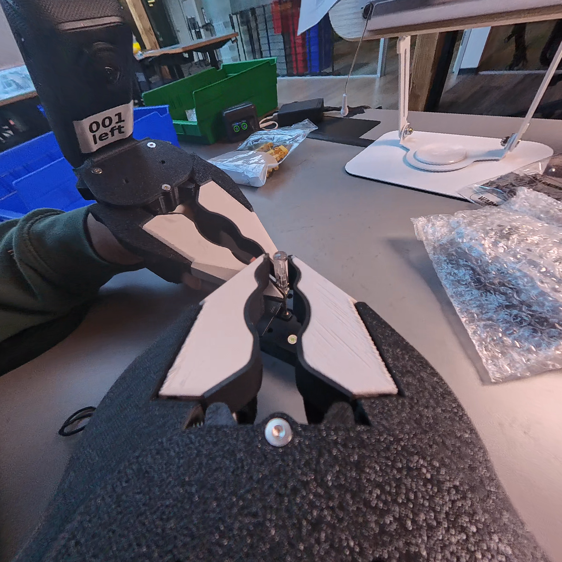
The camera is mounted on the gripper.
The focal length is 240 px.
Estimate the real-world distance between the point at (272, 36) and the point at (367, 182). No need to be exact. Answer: 566 centimeters
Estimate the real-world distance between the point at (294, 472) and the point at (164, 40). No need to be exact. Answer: 687 centimeters
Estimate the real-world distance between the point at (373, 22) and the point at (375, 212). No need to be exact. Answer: 20 centimeters
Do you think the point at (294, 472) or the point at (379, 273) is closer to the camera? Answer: The point at (294, 472)
